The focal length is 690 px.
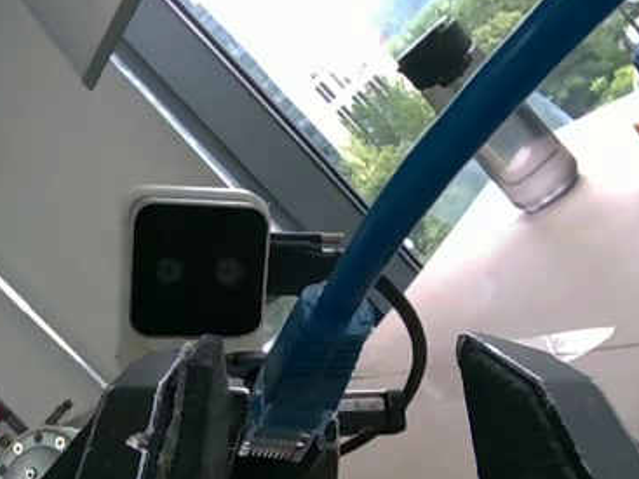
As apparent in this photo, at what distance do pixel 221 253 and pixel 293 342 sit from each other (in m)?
0.12

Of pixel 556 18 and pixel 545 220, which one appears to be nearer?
pixel 556 18

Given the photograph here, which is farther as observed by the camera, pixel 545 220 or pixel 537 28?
pixel 545 220

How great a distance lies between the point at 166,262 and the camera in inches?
8.30

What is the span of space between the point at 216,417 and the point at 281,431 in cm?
3.0

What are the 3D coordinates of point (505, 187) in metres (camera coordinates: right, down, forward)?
(0.189, -0.052, 0.726)

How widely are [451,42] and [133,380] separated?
597mm

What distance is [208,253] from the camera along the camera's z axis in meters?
0.21

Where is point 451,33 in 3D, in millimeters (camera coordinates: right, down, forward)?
(114, -179, 626)

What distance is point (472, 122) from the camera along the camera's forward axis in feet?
0.24

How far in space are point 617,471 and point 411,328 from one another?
7.72 inches

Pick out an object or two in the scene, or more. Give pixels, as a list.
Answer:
- cable (443,164)

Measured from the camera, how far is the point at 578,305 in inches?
19.41

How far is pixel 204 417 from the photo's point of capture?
7.4 cm

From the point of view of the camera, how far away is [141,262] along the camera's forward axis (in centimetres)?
20.9

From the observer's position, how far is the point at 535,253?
63.5cm

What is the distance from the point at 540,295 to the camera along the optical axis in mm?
553

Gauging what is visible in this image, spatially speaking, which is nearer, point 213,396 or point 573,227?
point 213,396
